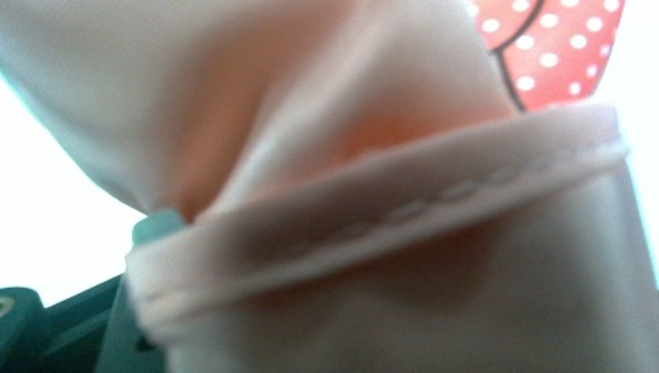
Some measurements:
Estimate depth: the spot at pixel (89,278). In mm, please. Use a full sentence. Measured from the camera, the spot at pixel (89,278) is 272 millimetres away.
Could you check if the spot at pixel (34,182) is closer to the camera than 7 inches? no
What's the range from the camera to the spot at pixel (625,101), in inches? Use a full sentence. Along the camera's viewing axis, the spot at pixel (625,101) is 11.9 inches out.
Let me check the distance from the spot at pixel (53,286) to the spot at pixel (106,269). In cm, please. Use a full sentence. The estimated distance from the spot at pixel (106,269) to the spot at pixel (53,286) is 4.2 centimetres.
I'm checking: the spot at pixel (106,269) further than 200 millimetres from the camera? yes
